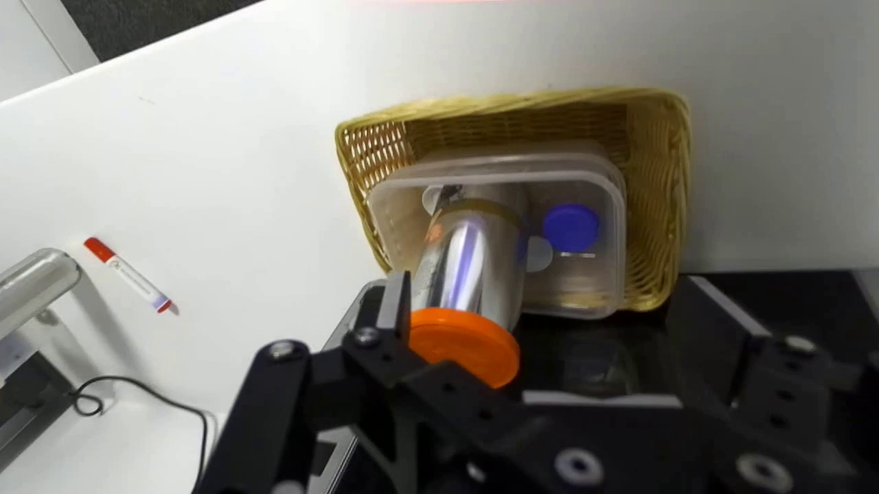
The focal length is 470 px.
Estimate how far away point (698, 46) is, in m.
0.310
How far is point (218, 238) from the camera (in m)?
0.576
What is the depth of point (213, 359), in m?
0.757
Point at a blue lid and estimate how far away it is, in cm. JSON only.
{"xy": [572, 221], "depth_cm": 33.8}
